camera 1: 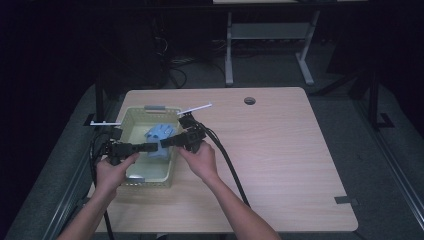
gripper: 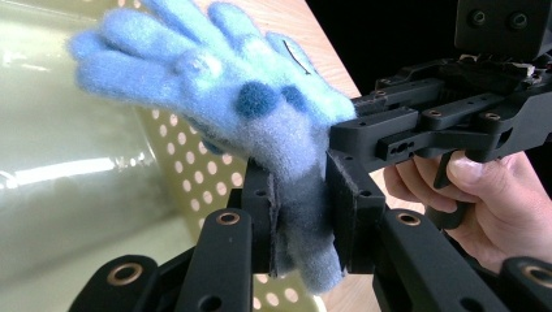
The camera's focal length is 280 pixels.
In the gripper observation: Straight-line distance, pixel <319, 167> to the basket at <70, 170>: 6.4 in.
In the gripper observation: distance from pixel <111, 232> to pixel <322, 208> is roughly 5.9 in
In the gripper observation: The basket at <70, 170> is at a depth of 6.9 in.
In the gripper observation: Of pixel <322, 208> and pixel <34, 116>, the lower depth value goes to pixel <322, 208>.
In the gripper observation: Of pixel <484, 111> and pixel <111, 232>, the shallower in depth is pixel <484, 111>.
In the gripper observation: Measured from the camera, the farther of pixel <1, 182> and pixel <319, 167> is pixel <1, 182>.
